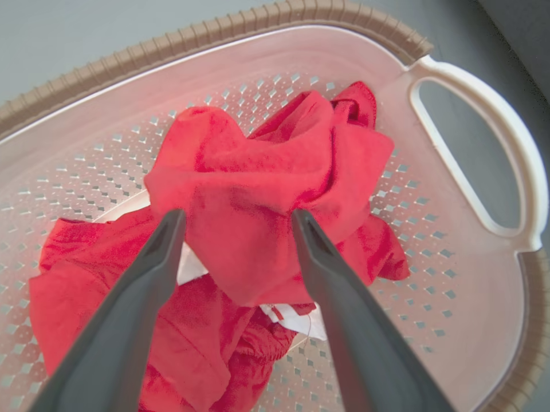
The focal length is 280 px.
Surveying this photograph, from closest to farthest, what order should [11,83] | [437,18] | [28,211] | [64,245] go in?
1. [28,211]
2. [64,245]
3. [11,83]
4. [437,18]

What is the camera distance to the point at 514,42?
328mm

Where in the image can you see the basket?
(70,137)

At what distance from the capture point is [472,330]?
6.71 inches

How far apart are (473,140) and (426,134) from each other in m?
0.230

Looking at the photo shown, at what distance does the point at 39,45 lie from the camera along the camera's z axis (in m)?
0.269

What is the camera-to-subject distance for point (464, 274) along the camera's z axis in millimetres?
186

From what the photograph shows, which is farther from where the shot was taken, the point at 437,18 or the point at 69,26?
the point at 437,18

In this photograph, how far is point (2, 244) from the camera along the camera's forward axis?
15.6cm

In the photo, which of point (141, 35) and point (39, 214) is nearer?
point (39, 214)

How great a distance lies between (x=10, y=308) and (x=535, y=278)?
0.991 ft

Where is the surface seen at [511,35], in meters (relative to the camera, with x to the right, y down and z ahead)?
(0.272, -0.196, 0.324)

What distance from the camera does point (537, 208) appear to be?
145mm

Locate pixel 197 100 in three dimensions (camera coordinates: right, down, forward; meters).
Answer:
(-0.053, -0.072, 0.183)

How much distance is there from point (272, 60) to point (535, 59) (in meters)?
0.328

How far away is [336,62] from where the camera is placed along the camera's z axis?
7.16 inches

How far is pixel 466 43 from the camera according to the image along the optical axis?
1.211 ft

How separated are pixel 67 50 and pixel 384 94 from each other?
1.072ft
